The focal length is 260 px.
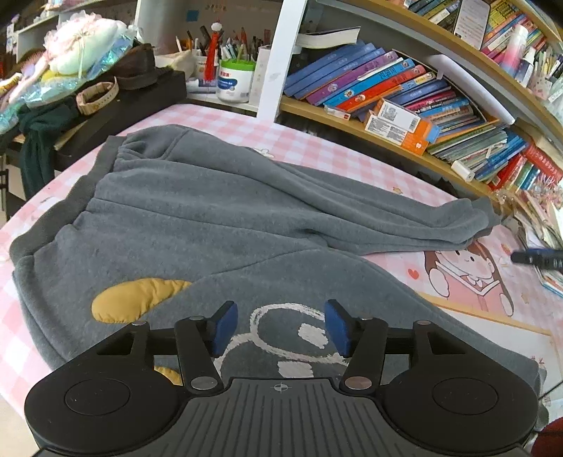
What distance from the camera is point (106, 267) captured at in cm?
17.3

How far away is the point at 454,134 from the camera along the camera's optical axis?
478 mm

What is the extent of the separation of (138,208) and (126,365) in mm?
196

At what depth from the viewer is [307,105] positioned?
519mm

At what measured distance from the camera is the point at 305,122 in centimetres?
54.0

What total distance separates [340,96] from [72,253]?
56.2 centimetres

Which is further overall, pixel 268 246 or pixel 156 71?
pixel 156 71

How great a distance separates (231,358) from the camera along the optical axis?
16.7 cm

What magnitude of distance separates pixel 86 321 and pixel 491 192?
81.3cm

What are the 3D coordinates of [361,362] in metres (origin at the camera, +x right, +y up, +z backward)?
(0.023, -0.035, -0.069)

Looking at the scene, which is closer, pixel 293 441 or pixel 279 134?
pixel 293 441

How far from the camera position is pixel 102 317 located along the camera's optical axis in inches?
5.47

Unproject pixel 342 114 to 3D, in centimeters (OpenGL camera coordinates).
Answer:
(13.1, 27.7, -50.9)

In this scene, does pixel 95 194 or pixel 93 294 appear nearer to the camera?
pixel 93 294

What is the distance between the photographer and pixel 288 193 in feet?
0.922

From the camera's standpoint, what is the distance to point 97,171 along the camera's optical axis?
0.235 m

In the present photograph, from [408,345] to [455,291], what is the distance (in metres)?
0.264

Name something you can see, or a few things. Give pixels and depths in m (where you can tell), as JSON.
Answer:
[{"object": "wooden bookshelf", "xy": [352, 123], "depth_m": 0.509}, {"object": "green cloth", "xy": [38, 140]}, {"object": "grey fleece sweatshirt", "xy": [197, 218], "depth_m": 0.231}, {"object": "black box", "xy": [116, 109], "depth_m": 0.348}]
